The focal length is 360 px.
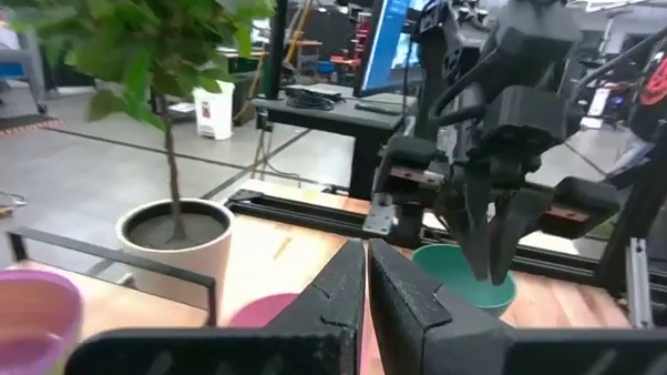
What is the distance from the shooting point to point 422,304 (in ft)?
0.214

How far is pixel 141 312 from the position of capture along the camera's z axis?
0.937ft

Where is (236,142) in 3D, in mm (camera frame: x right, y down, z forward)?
(-1074, -496, 3977)

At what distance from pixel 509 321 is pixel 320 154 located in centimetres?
330.9

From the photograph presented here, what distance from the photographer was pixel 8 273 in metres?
0.240

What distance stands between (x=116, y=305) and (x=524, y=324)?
0.533 m

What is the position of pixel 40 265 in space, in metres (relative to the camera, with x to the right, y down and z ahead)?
(-0.271, 0.072, 0.327)

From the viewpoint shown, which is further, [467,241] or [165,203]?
[165,203]

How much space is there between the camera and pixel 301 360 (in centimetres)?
3.5

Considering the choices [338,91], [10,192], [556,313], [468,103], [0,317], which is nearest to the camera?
[0,317]

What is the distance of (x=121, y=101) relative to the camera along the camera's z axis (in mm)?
308

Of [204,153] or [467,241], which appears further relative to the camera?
[204,153]

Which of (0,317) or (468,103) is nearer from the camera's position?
(0,317)

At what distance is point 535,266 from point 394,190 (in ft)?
1.574

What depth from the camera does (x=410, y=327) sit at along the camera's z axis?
6.4 centimetres

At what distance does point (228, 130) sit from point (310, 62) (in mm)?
1821

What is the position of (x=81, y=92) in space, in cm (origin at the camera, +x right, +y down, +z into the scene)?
(-365.3, -137.3, 515.7)

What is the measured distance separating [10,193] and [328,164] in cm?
243.9

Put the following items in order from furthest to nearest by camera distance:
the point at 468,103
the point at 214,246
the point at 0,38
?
the point at 0,38
the point at 214,246
the point at 468,103

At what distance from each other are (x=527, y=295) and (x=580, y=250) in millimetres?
222

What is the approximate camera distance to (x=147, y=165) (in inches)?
123.25

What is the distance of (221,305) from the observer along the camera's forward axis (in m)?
0.501

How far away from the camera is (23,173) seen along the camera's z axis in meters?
2.731
